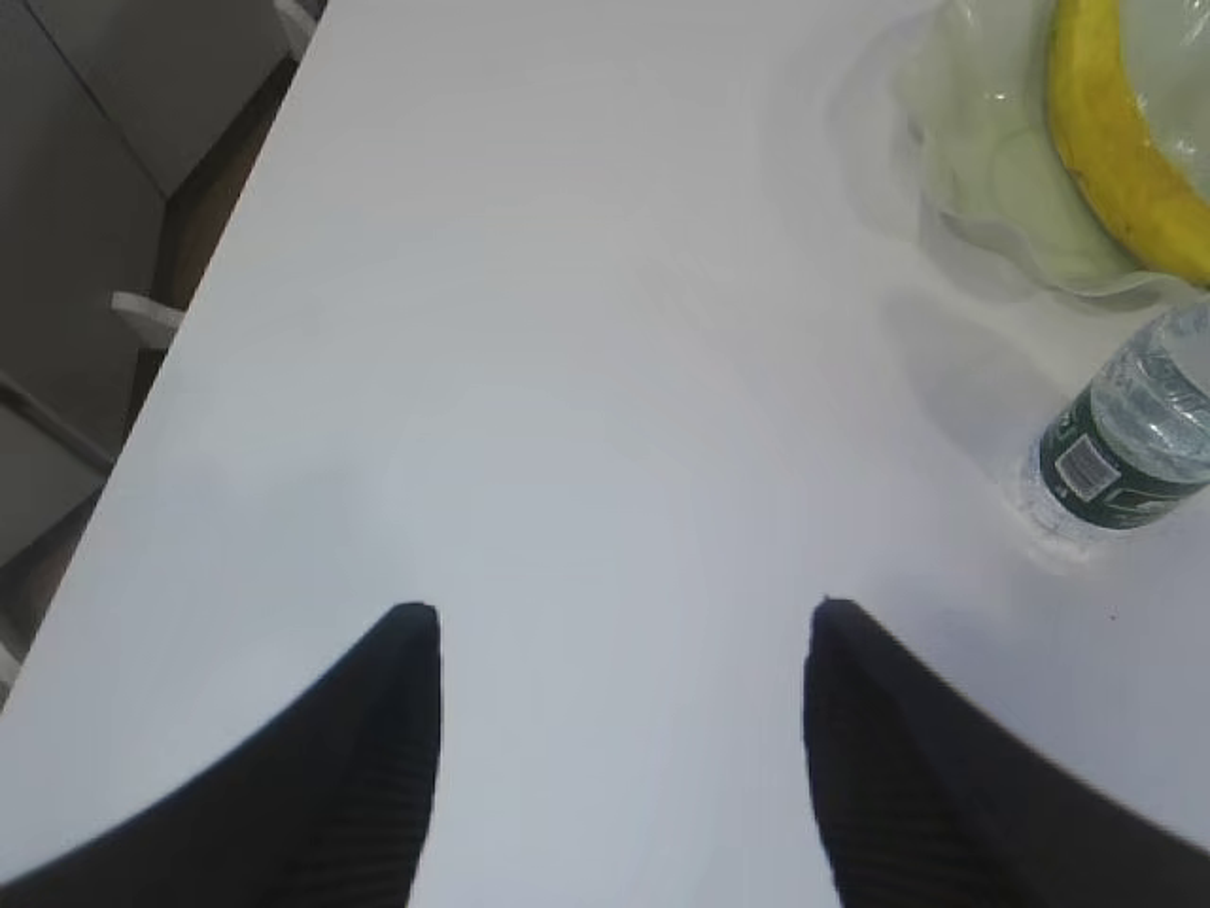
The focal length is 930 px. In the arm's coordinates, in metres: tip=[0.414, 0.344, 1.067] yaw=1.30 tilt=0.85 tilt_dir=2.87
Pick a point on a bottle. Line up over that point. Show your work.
Bottle: pixel (1123, 454)
Going straight down, the gripper lands at: (606, 834)
Error right in the image ≈ 0.195 m
Error up in the image ≈ 0.130 m
Image right, in the arm's axes = (cos(yaw), sin(yaw)) = (cos(1.30), sin(1.30)) = (0.267, 0.964)
Image up, in the arm's axes = (-sin(yaw), cos(yaw)) = (-0.964, 0.267)
Move = error right × image right + error up × image up = 0.195 × (0.267, 0.964) + 0.130 × (-0.964, 0.267) = (-0.073, 0.223) m
Goal = tip + move = (0.414, 0.344) + (-0.073, 0.223) = (0.341, 0.567) m
Length of the move = √((-0.073)² + 0.223²) = 0.235 m
Already lined up (within 0.02 m)? 0.235 ≥ 0.02, so no
